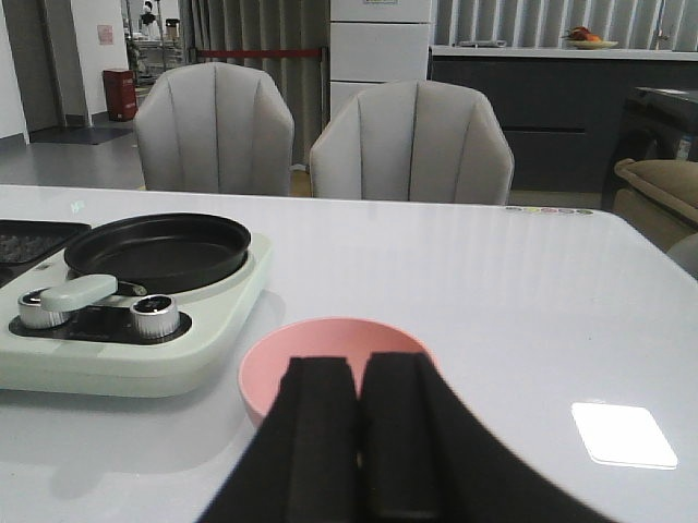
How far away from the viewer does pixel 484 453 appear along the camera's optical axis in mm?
76

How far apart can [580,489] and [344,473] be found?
1.074 feet

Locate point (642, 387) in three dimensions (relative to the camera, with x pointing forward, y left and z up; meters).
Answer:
(0.442, -0.242, -0.113)

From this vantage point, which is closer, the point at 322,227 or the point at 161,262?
the point at 161,262

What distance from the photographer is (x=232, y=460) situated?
35.7 centimetres

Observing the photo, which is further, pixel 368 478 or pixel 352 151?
pixel 352 151

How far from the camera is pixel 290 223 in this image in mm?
796

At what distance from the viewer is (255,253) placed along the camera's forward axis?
530mm

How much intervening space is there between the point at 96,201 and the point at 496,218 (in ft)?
2.114

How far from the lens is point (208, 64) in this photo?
175.6 cm

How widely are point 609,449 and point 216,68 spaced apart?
167.5 cm

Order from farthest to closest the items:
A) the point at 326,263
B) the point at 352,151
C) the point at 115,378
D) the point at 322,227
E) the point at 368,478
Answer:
1. the point at 352,151
2. the point at 322,227
3. the point at 326,263
4. the point at 115,378
5. the point at 368,478

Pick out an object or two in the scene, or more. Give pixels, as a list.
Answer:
- pink bowl (328, 353)

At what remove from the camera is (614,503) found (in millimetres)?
331

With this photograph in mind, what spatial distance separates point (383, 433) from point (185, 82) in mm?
1788

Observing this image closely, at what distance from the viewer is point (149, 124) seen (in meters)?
1.633

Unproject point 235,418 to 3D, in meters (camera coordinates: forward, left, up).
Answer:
(0.393, 0.081, -0.124)

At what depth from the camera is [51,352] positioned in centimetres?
36.8
